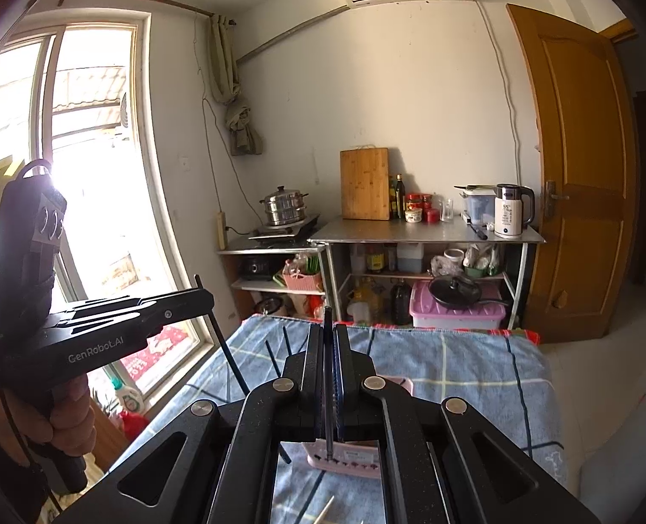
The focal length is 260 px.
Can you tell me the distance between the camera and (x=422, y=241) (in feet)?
3.77

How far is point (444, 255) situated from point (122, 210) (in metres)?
3.32

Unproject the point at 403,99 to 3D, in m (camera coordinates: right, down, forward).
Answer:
(0.477, -0.975, 1.289)

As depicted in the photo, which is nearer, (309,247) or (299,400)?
(299,400)

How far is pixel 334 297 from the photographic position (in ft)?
4.81

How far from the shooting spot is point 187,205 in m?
1.36

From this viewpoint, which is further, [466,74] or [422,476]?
[466,74]

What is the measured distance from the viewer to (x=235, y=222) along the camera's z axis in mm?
1708

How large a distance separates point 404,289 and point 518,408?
134.3 cm

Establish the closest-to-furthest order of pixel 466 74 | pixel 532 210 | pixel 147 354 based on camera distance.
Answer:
pixel 532 210 → pixel 466 74 → pixel 147 354

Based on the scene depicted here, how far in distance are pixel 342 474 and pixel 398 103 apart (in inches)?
66.22

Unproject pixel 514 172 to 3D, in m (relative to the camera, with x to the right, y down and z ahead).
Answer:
(1.144, -0.542, 1.187)

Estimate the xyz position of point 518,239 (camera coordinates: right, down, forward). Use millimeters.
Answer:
(873, -105, 930)

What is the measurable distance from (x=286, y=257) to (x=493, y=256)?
1.26 meters

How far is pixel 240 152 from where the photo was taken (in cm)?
167.0

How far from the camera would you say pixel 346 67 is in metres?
1.32

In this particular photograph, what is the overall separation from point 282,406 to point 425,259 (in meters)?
1.61

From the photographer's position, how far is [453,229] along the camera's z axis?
1210 mm

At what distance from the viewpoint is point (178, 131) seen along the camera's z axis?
1217 mm

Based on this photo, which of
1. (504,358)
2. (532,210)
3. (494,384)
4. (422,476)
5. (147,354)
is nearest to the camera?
(422,476)

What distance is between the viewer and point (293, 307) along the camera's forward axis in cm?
186.1

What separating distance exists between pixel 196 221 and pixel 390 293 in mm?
1332

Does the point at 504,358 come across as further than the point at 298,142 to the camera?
No
